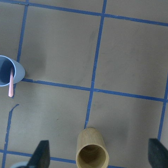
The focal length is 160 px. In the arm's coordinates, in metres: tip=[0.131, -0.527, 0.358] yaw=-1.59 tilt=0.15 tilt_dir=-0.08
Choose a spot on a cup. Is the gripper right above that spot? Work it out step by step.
Cup: at (4, 71)
Going straight down, the gripper lands at: (89, 106)
Gap right in the picture ≈ -0.255 m
Gap up in the picture ≈ 0.112 m
Picture right, in the arm's axes = (cos(yaw), sin(yaw)) = (cos(-1.59), sin(-1.59)) = (-0.019, -1.000)
Picture up, in the arm's axes = (-sin(yaw), cos(yaw)) = (1.000, -0.019)
Move = gap right × picture right + gap up × picture up = -0.255 × (-0.019, -1.000) + 0.112 × (1.000, -0.019) = (0.117, 0.253) m
Goal = tip + move = (0.131, -0.527) + (0.117, 0.253) = (0.248, -0.274) m
Length of the move = √(0.117² + 0.253²) = 0.279 m
Lined up (within 0.02 m)? 0.279 ≥ 0.02, so no
